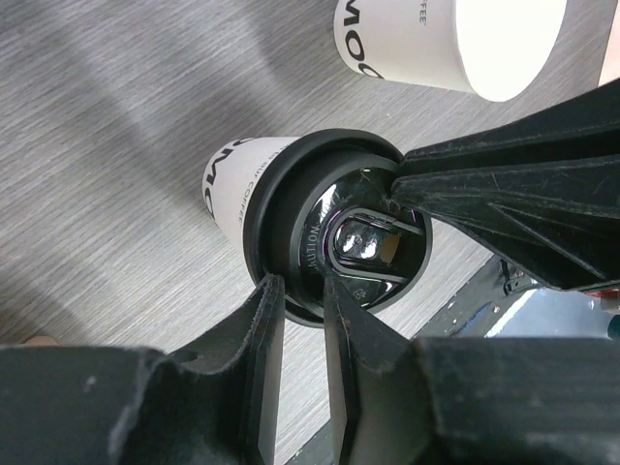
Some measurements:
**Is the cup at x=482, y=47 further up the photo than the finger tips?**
yes

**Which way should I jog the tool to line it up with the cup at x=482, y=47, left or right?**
right

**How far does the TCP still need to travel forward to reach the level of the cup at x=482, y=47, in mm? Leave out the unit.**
97

